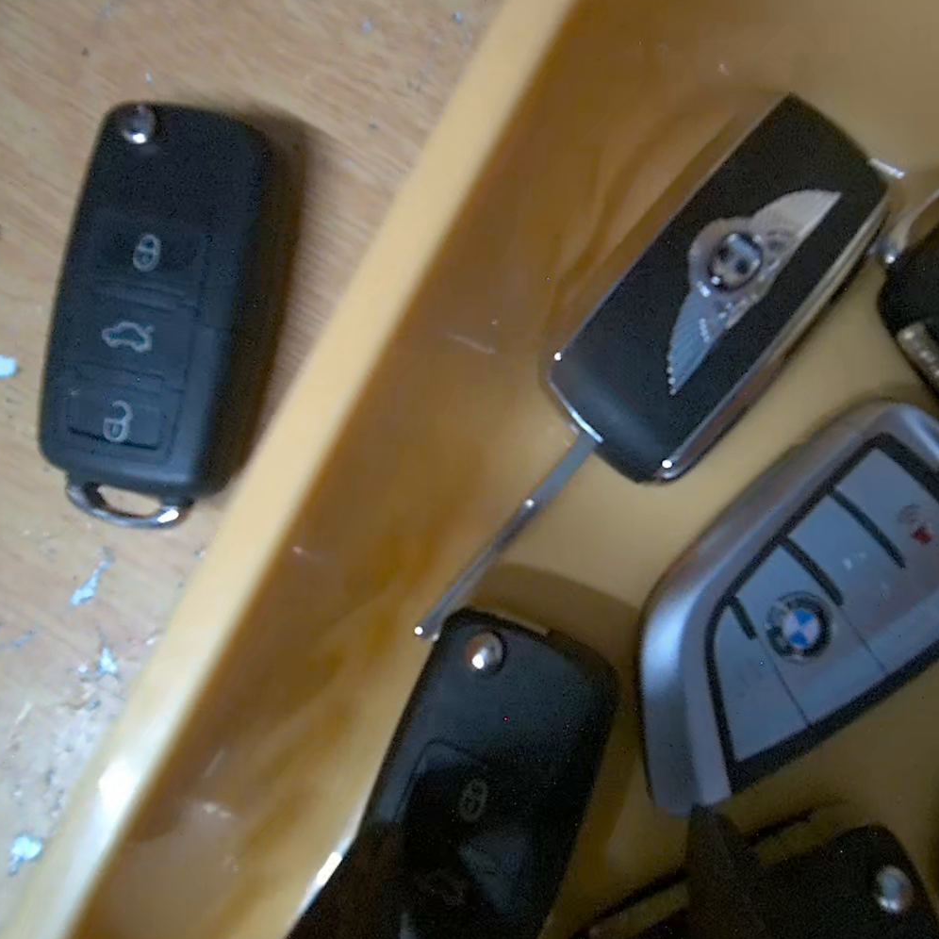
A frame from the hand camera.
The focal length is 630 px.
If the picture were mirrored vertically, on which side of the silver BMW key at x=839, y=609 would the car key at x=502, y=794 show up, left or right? left
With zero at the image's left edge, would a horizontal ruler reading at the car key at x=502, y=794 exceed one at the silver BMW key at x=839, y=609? no
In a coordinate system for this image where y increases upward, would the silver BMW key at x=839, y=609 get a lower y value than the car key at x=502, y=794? no
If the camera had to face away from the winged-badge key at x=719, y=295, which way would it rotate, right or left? left
